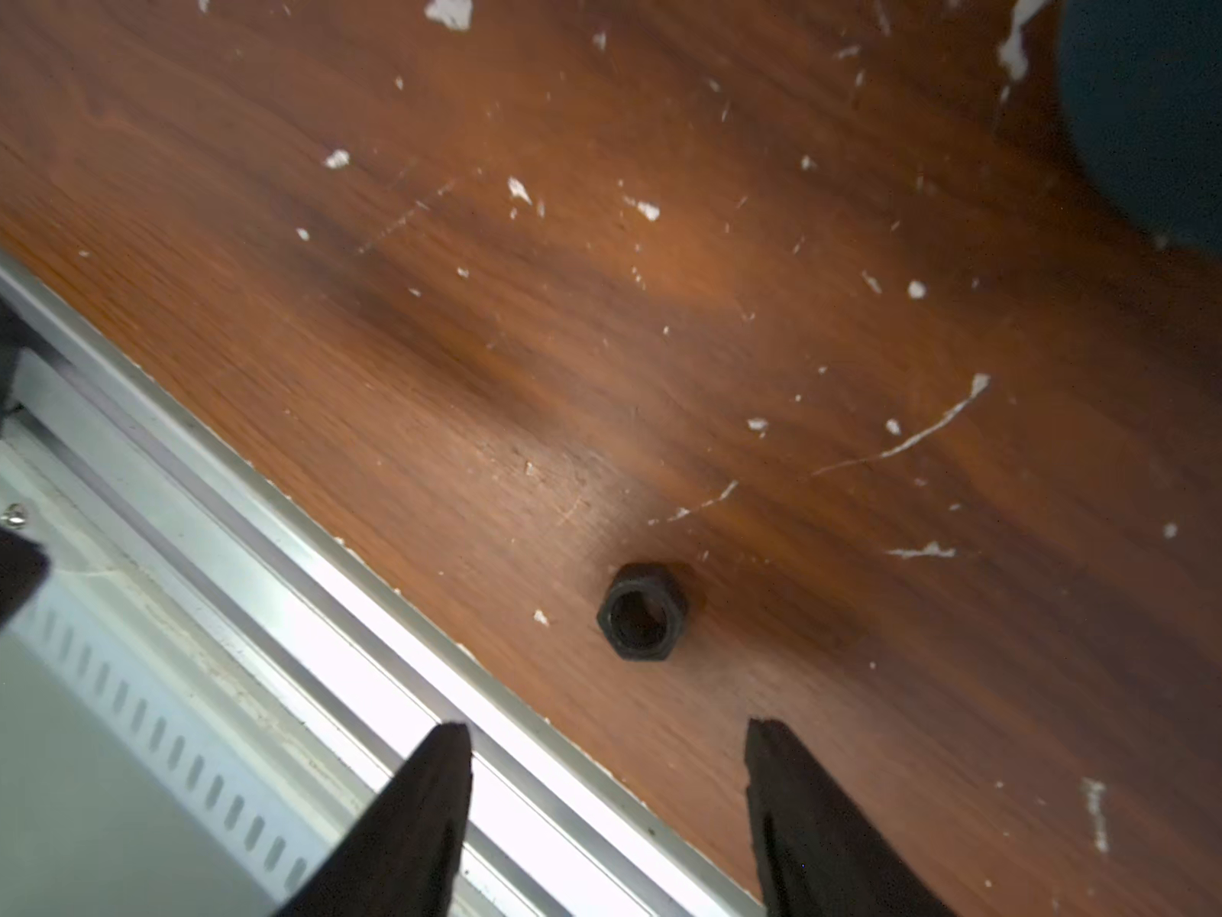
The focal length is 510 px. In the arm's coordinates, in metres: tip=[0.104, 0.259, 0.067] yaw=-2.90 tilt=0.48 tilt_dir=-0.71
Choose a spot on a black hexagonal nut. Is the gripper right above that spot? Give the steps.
Black hexagonal nut: pixel (641, 613)
Where the gripper would land: (653, 663)
Gap right in the picture ≈ -0.005 m
Gap up in the picture ≈ 0.009 m
Picture right, in the arm's axes = (cos(yaw), sin(yaw)) = (cos(-2.90), sin(-2.90)) = (-0.971, -0.239)
Picture up, in the arm's axes = (-sin(yaw), cos(yaw)) = (0.239, -0.971)
Move = gap right × picture right + gap up × picture up = -0.005 × (-0.971, -0.239) + 0.009 × (0.239, -0.971) = (0.007, -0.008) m
New position = tip + move = (0.104, 0.259) + (0.007, -0.008) = (0.111, 0.251) m
Distance to move = √(0.007² + (-0.008)²) = 0.011 m
Lined up (within 0.02 m)? 0.011 < 0.02, so yes
